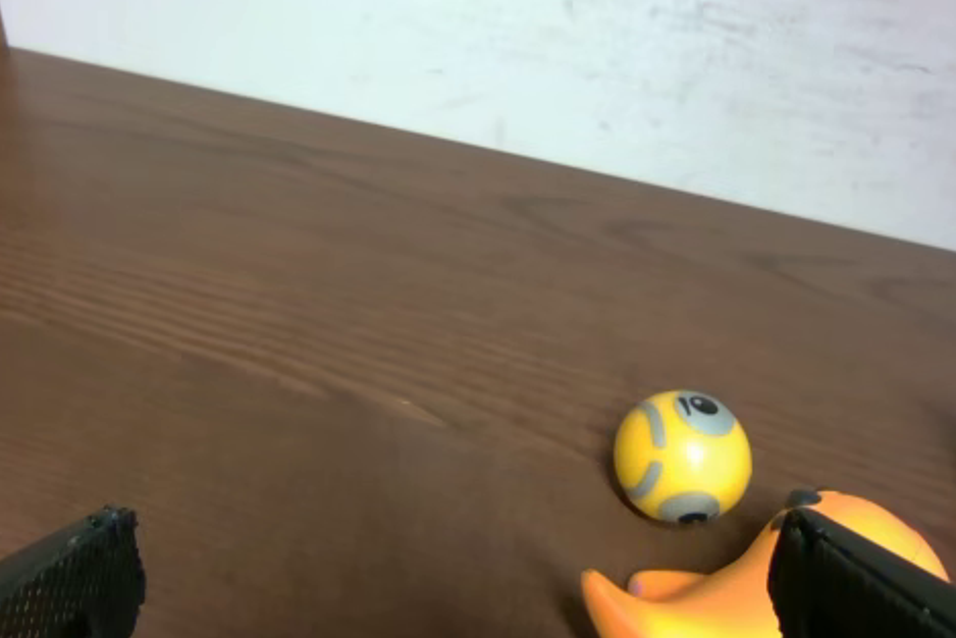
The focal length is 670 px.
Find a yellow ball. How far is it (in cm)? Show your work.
Location: (679, 441)
Edges: (614, 457), (749, 457)
Size in pixels = 749 − 614 = 135 px
Physical size ≈ 5.6 cm
Distance = focal length × physical size ÷ size in pixels = 670 × 5.6 ÷ 135 = 27.8 cm
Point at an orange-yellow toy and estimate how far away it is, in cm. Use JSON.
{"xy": [689, 628], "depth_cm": 20.1}
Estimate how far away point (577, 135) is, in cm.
60.0
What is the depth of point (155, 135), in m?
0.551
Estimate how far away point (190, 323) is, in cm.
36.8
